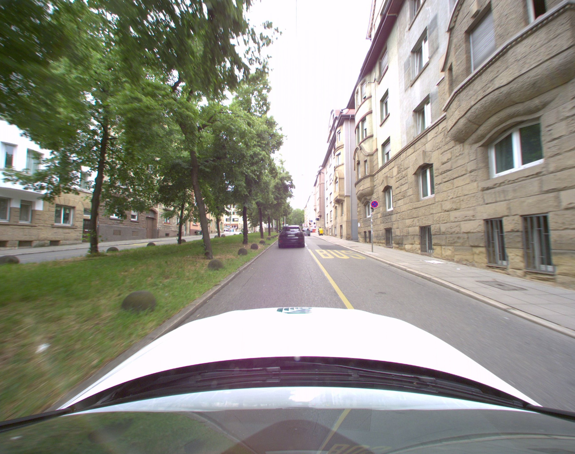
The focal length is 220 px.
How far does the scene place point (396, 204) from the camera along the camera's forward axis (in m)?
13.3

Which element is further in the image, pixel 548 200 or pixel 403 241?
pixel 403 241

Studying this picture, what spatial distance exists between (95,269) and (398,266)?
9.79 metres

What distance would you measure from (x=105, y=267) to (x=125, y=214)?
5.72m

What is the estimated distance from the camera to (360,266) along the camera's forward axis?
8396 millimetres

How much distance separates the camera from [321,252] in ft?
42.0

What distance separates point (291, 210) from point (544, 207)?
50.4 meters

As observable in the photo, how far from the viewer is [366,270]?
24.6 ft

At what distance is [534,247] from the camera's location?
6027mm

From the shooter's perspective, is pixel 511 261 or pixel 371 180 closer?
pixel 511 261

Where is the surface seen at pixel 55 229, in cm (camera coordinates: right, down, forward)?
(-1836, 27, 1676)

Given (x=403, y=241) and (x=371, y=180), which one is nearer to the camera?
(x=403, y=241)

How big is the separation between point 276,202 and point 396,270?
15.7 metres

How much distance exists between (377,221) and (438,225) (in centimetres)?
690

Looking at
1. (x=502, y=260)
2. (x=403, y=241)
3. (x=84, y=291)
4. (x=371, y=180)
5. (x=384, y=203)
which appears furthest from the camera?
(x=371, y=180)

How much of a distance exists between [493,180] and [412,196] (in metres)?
4.71

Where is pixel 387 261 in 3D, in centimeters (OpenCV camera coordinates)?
(405, 152, 912)

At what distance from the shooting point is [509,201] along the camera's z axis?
6.31m

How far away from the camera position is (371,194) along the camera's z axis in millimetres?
17498

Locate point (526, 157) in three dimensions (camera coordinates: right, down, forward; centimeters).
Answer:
(690, -198, 631)

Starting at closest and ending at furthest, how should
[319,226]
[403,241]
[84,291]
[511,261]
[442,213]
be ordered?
[84,291] < [511,261] < [442,213] < [403,241] < [319,226]

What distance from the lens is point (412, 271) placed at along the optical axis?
7.20 meters

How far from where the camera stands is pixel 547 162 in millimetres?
5364
